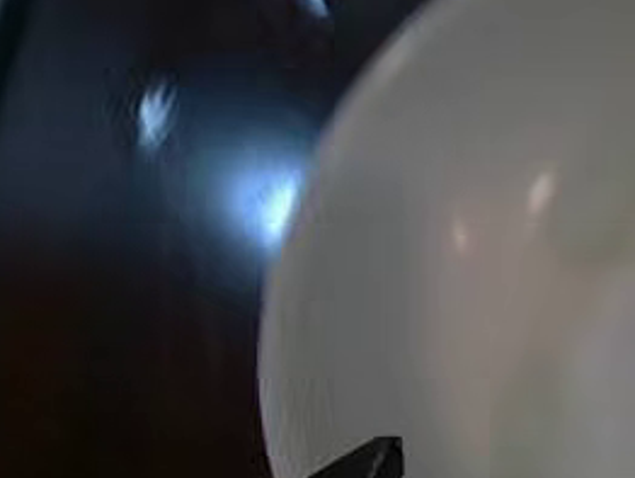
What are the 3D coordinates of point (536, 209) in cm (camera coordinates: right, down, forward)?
(4.9, -0.7, 21.9)

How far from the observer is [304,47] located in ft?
1.137

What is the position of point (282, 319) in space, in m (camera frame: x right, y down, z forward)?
(-0.007, 0.017, 0.211)

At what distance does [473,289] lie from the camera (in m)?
0.221

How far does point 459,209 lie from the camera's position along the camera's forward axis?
0.224 meters

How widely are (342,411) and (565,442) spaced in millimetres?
47

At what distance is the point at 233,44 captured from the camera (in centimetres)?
37.7

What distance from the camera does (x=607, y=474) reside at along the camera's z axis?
0.187m

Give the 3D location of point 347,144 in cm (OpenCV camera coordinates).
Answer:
(0.7, -2.0, 21.9)

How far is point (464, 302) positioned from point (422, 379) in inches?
0.80

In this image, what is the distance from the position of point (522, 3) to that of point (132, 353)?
19.7 cm

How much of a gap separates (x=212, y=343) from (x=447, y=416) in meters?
0.123

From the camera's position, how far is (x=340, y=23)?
0.336 m

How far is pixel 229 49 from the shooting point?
37.9cm

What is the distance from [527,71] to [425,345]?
6.4 cm

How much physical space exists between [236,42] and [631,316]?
0.219 m

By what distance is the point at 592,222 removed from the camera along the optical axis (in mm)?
210

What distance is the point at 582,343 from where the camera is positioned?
0.670 feet
